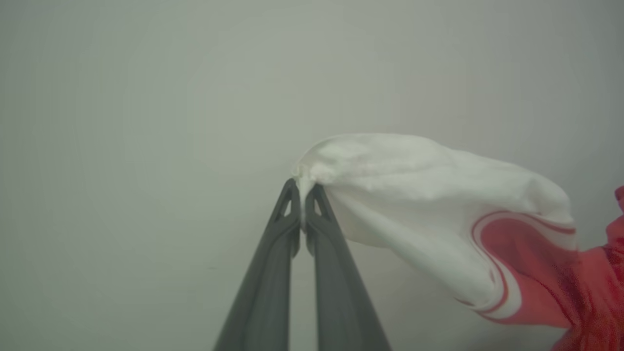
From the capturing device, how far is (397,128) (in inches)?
10.76

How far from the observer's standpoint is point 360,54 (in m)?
0.248

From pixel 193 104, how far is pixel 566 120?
17.70 inches

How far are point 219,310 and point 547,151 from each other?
482mm

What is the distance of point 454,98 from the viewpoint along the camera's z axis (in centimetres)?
26.7

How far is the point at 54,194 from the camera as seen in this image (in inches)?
10.37

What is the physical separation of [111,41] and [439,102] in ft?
1.148

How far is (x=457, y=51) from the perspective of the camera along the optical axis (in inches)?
9.99

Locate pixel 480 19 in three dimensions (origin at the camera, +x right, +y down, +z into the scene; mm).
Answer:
(185, -161, 247)

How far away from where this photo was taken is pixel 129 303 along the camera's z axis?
310mm

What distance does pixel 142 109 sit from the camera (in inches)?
9.71

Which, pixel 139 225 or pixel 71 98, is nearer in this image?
pixel 71 98

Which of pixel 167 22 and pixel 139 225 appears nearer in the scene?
pixel 167 22

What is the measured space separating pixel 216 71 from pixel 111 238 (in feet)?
0.782

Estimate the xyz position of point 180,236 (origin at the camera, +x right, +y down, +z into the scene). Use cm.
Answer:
(-15.7, 8.2, 28.7)

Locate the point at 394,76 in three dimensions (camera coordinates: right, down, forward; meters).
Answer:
(0.092, -0.100, 0.256)

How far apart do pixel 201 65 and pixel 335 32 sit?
0.472 ft

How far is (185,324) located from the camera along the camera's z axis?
32.4 centimetres

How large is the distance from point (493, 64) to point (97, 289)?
0.562 metres

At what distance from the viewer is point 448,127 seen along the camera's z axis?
0.903ft

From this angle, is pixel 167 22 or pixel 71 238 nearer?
pixel 167 22
